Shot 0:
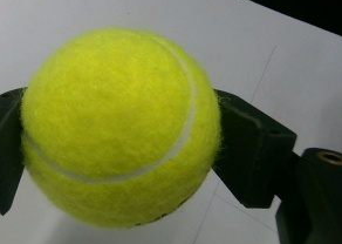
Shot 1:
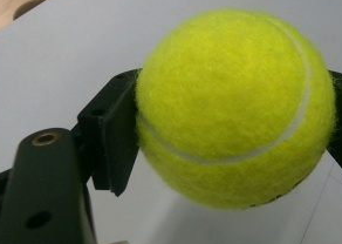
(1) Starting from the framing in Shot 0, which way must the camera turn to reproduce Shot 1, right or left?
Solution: left
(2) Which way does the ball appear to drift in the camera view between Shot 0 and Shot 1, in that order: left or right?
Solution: right
